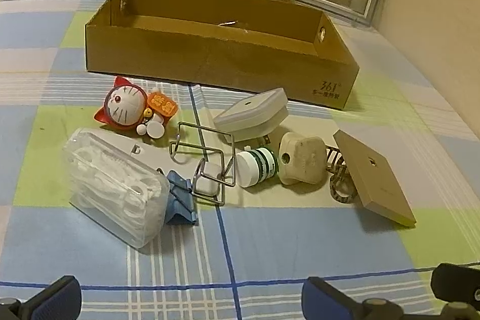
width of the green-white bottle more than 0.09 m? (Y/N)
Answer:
N
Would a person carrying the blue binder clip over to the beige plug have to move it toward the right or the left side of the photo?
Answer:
right
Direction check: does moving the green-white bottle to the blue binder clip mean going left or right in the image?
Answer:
left
